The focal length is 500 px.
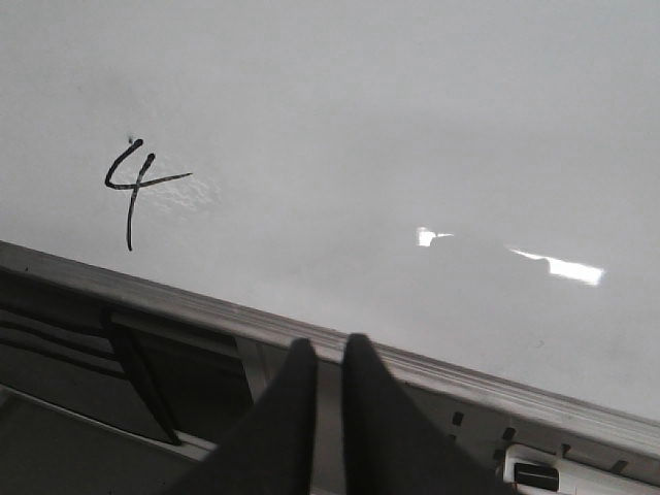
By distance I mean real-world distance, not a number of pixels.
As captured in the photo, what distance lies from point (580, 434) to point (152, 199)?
29.7cm

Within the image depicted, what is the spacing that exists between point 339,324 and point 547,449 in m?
0.221

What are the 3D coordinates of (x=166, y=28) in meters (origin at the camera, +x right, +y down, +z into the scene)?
(-0.108, -0.134, 0.329)

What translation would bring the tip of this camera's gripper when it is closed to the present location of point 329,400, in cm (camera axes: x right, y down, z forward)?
(-0.5, 11.5, 33.6)

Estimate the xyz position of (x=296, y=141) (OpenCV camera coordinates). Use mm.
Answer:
(-23, -59, 312)

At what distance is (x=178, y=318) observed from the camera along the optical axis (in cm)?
33.9

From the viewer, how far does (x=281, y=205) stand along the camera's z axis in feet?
1.048

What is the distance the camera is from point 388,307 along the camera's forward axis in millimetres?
305

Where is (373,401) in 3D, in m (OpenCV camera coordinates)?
(0.007, 0.028, 0.084)

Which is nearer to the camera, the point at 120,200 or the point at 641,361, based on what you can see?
the point at 641,361

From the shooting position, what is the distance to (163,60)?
0.332 meters

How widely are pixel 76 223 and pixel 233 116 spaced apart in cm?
14.4

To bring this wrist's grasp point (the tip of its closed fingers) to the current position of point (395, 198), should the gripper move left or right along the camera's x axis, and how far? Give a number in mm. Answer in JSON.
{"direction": "right", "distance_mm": 36}

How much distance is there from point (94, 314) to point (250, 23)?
31.3 cm

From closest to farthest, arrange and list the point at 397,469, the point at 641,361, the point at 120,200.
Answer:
the point at 397,469 < the point at 641,361 < the point at 120,200

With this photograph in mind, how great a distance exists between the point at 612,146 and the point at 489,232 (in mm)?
75

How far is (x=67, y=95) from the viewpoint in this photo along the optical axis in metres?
0.356

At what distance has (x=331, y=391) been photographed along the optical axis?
0.433 metres

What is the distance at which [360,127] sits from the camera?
30.0 cm

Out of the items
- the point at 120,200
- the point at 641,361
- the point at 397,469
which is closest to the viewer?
the point at 397,469

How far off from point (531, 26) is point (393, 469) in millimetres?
264

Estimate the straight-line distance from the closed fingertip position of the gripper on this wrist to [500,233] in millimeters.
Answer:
193

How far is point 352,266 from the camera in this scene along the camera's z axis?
12.19 inches

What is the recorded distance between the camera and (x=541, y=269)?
0.279m

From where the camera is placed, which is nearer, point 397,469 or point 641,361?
point 397,469

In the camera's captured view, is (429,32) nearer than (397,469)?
No

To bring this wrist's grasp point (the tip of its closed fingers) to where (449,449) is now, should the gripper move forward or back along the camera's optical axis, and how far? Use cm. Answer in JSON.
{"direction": "back", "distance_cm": 4.6}
